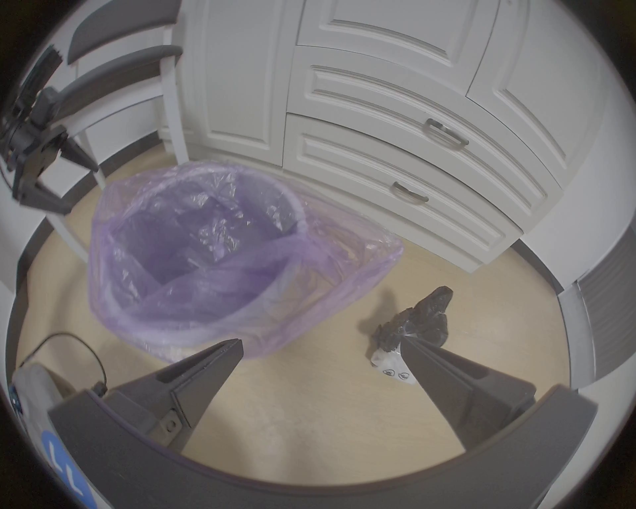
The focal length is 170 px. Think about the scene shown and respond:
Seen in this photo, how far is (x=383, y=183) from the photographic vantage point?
0.45 metres

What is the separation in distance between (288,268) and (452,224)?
0.54 m

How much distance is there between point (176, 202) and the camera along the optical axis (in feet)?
0.63

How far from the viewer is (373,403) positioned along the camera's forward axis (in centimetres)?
26.7

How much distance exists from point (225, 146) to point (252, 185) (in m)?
0.52

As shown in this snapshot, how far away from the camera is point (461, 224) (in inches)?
16.39

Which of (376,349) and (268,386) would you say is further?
(376,349)

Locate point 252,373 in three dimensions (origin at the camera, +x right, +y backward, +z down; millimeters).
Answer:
(-120, -266, 218)

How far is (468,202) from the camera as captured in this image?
0.36 m

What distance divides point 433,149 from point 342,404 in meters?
0.58

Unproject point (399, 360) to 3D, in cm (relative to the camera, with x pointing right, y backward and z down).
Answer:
(15.2, -27.2, 19.7)

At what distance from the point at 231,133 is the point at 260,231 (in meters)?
0.51

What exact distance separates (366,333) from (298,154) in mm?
522

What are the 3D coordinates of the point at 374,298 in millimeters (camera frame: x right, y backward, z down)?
(140, -409, 108)

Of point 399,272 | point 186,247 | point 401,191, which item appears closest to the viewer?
point 186,247

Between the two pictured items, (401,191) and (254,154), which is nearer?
(401,191)

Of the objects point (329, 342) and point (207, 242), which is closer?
point (207, 242)

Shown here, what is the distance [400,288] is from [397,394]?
26.5cm

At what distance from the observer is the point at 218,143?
52.9 cm

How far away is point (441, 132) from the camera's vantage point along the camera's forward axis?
11.04 inches

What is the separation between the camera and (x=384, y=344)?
286mm

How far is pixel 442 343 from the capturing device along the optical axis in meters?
0.22

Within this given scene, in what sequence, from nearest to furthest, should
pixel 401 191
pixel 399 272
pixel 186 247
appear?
pixel 186 247, pixel 401 191, pixel 399 272
